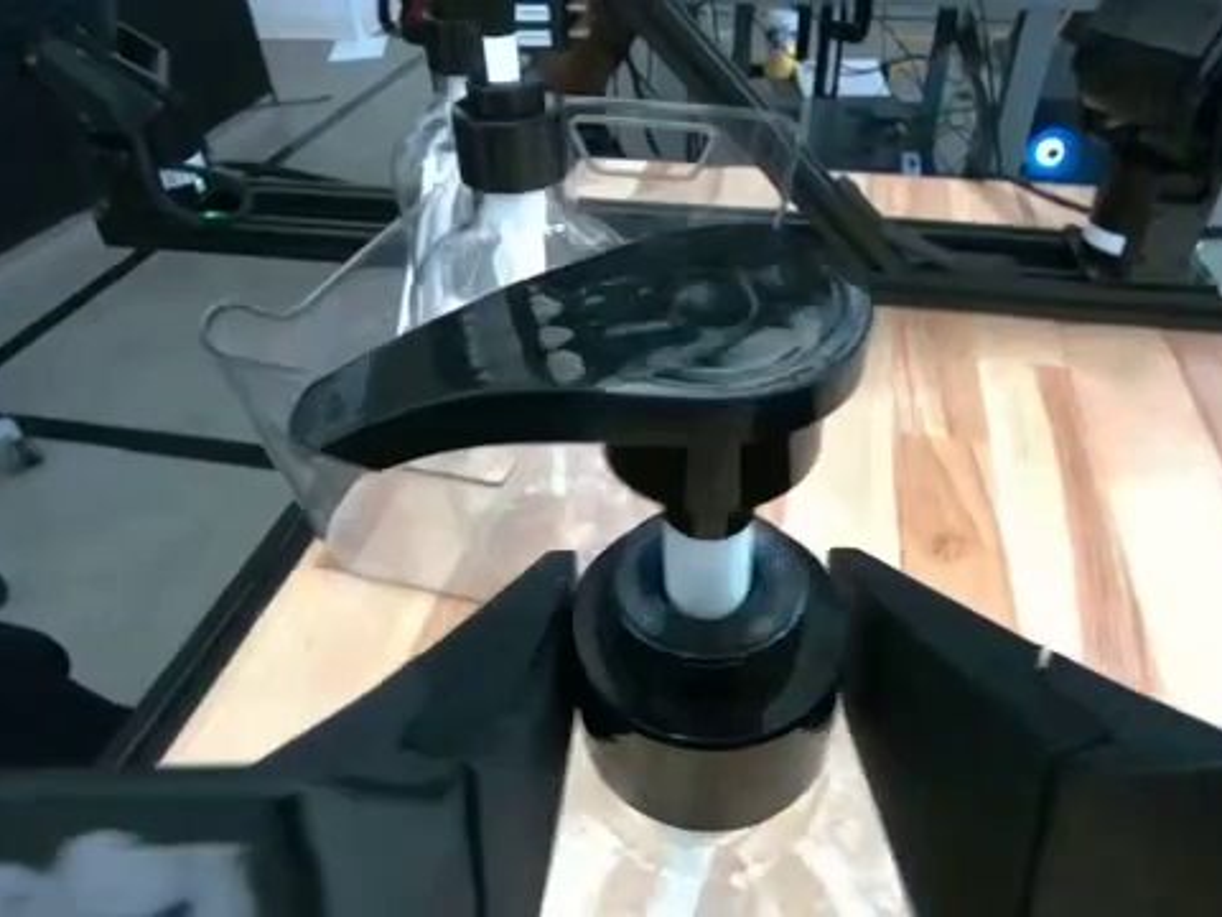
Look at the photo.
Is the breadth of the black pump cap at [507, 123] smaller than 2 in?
Yep
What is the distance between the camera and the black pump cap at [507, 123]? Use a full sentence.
Seen from the camera, the black pump cap at [507, 123] lies at a depth of 214 mm.
